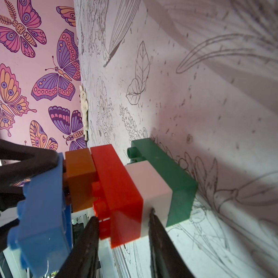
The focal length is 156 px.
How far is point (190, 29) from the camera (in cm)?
8.9
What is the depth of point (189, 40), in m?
0.091
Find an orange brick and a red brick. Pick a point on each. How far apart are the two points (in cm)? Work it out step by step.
Orange brick: pixel (79, 178), depth ≈ 10.5 cm
Red brick: pixel (119, 187), depth ≈ 9.5 cm
Difference across the image ≈ 2.7 cm
Depth difference = 10.5 - 9.5 = 1.0 cm
Straight-line distance = √(difference across the image² + depth difference²) = √(2.7² + 1.0²) = 2.9 cm
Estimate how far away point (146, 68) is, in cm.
14.0
